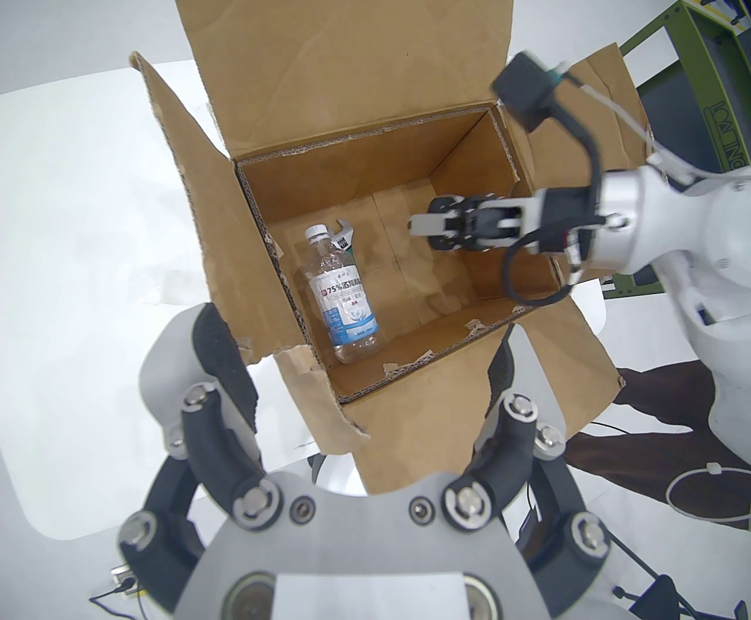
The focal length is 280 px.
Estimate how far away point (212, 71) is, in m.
0.192
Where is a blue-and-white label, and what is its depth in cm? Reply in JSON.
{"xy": [340, 296], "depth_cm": 34.7}
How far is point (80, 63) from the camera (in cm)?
82.1
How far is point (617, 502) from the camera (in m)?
1.389
